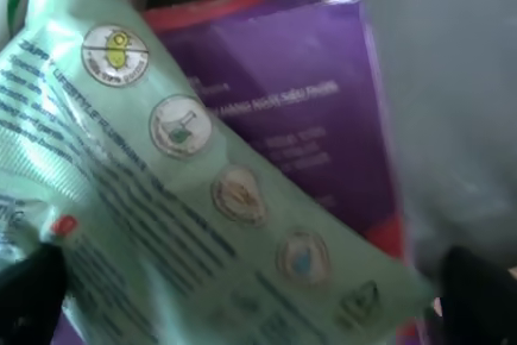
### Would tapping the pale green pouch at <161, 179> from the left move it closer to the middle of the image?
Yes

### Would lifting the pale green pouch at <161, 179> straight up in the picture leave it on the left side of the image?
Yes

